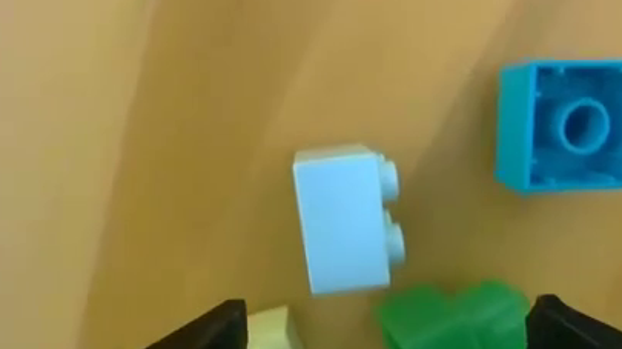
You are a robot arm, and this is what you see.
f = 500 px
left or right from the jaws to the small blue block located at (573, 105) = right
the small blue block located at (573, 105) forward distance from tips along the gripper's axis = 29mm
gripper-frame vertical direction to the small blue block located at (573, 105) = up
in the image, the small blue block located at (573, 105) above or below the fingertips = above
